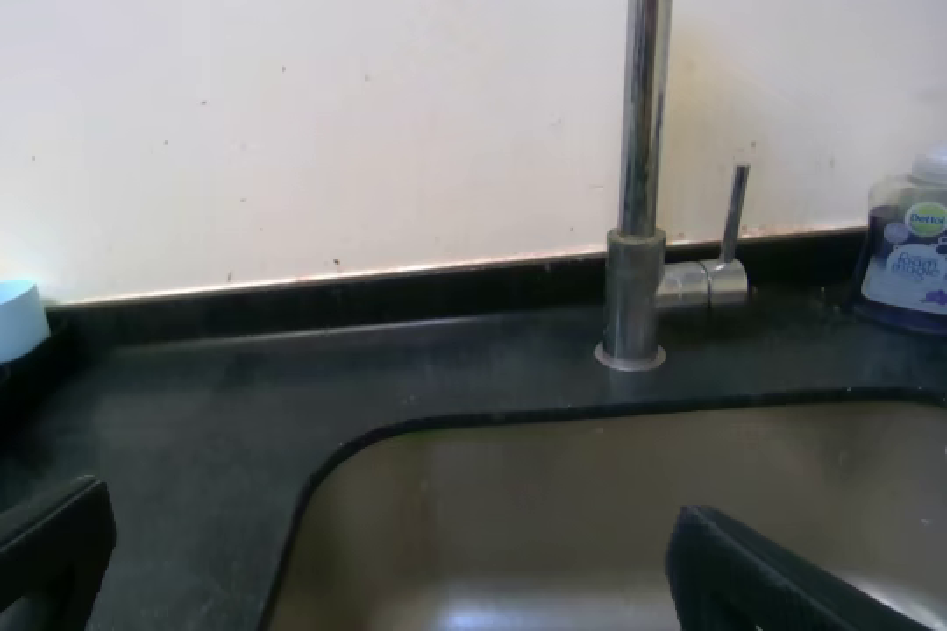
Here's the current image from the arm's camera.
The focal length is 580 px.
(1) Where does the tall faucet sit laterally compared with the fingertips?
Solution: Right: 16.0 cm
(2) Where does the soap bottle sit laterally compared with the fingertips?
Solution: Right: 33.1 cm
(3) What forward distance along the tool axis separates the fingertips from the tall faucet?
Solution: Approx. 25.9 cm
